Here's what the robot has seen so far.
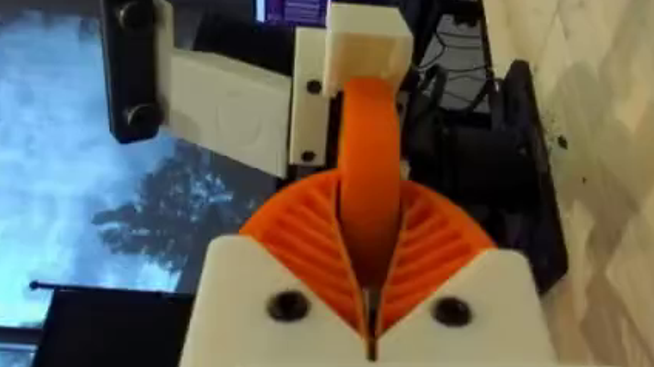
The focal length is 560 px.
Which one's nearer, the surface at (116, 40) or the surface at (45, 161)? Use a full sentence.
Comparing how far the surface at (116, 40) and the surface at (45, 161) are from the camera, the nearer is the surface at (116, 40).
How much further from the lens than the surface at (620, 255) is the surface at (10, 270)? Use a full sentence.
Along the optical axis, the surface at (10, 270) is offset behind the surface at (620, 255) by 186.8 centimetres.
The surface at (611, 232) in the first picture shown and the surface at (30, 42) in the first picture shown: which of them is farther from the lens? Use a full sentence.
Comparing the surface at (30, 42) in the first picture shown and the surface at (611, 232) in the first picture shown, the more distant object is the surface at (30, 42) in the first picture shown.
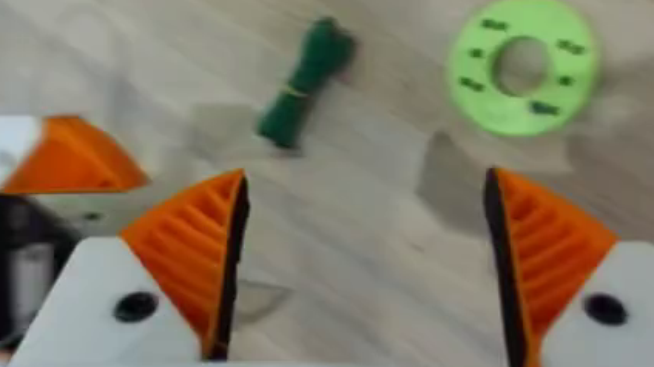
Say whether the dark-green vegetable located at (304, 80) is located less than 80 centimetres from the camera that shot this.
Yes.
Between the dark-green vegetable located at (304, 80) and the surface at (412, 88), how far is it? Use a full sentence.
The actual distance between the surface at (412, 88) and the dark-green vegetable located at (304, 80) is close to 7.6 centimetres.
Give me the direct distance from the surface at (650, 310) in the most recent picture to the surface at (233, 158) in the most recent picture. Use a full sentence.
The straight-line distance between the surface at (650, 310) in the most recent picture and the surface at (233, 158) in the most recent picture is 37.4 centimetres.
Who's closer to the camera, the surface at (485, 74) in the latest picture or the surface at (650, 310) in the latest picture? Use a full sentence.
Looking at the surface at (485, 74) in the latest picture and the surface at (650, 310) in the latest picture, the camera sits closer to the surface at (650, 310) in the latest picture.
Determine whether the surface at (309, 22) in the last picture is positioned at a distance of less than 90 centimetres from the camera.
Yes.
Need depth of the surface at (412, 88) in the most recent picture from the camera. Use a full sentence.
The z-distance from the camera to the surface at (412, 88) in the most recent picture is 38.8 centimetres.
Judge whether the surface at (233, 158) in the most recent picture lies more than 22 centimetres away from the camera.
Yes.
